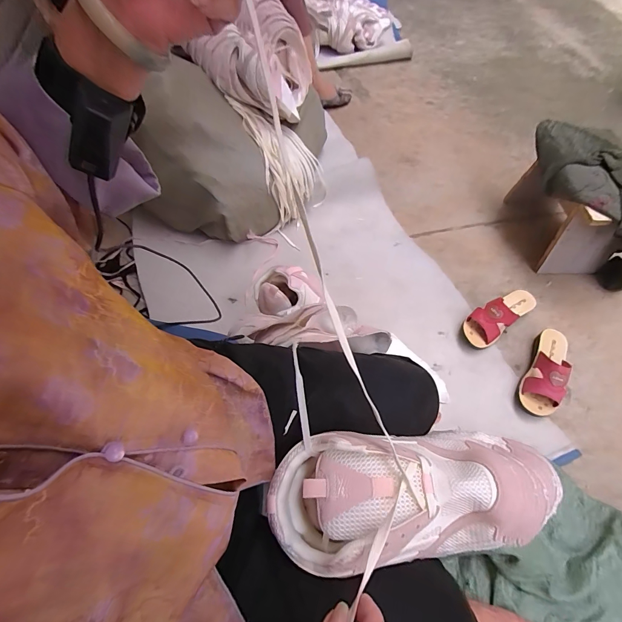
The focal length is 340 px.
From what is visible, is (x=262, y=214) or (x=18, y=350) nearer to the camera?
(x=18, y=350)

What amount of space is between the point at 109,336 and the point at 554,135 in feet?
3.710

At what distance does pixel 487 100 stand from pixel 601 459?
52.32 inches

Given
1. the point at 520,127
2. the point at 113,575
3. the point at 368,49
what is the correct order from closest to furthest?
the point at 113,575
the point at 520,127
the point at 368,49

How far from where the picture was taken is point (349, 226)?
103.9 centimetres

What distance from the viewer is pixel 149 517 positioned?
210 mm

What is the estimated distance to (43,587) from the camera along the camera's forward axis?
16.0 centimetres

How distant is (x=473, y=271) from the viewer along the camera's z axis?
950 mm

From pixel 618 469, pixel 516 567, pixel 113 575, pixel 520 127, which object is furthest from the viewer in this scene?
pixel 520 127

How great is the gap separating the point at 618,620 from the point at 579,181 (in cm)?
88.9

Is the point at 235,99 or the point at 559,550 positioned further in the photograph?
the point at 235,99

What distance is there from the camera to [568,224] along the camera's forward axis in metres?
0.824

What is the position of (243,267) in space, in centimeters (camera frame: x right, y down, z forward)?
(-19.6, -12.6, 98.2)

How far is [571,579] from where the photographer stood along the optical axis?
23.66 inches

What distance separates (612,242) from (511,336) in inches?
13.39

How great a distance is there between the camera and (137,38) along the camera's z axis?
0.757 feet

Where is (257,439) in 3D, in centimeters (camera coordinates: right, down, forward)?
(-5.9, 14.1, 37.0)

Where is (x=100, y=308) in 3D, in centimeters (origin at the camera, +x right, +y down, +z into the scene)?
(-14.7, -0.2, 23.6)

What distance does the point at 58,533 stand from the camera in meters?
0.170

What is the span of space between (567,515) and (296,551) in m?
0.622

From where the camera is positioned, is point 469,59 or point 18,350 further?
point 469,59

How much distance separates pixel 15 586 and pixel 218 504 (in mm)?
103

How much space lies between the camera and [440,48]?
1644mm
